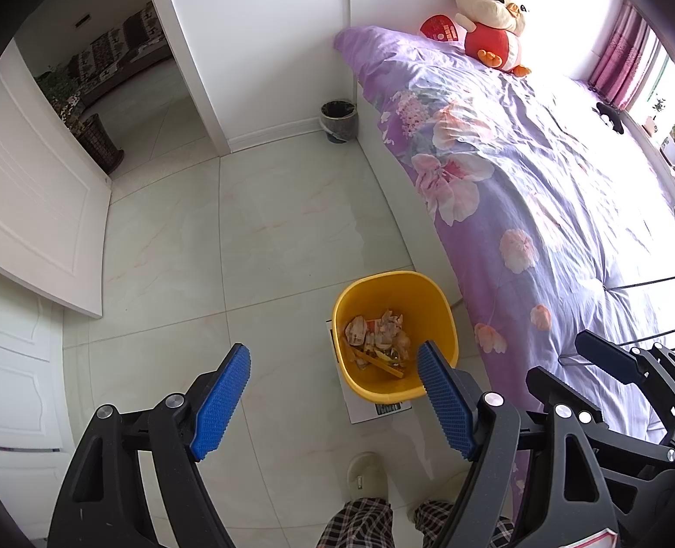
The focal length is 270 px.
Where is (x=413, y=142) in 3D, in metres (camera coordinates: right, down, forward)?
(0.172, -0.297, 0.535)

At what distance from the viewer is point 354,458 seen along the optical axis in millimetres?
658

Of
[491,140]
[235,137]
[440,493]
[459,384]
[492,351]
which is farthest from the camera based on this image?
[235,137]

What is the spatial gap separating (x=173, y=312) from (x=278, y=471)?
0.67 m

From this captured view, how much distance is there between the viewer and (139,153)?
123.1cm

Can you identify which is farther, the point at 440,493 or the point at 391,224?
the point at 391,224

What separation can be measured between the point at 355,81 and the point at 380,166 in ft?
1.29

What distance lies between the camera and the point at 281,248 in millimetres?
934

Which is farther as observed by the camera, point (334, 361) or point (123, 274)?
point (123, 274)

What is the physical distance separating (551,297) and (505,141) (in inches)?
14.54

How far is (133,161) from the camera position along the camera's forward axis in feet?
3.97

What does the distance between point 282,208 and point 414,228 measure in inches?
19.92

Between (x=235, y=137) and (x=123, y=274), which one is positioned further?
(x=235, y=137)

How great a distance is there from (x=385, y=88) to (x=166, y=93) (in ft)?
7.11

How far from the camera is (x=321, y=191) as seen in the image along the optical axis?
102.7 centimetres

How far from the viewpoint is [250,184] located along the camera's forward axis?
1.05 meters

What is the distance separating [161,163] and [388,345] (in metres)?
1.47

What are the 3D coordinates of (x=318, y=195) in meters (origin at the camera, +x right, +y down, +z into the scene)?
(-0.073, -0.312, 1.019)

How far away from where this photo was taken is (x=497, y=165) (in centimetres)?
42.0

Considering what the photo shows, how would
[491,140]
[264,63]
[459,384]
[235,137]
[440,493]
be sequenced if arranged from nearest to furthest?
[459,384] < [491,140] < [440,493] < [264,63] < [235,137]

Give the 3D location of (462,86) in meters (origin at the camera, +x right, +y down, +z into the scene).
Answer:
(0.338, -0.509, 0.530)

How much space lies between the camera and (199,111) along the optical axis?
2.830 ft

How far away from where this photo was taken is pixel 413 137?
531 millimetres
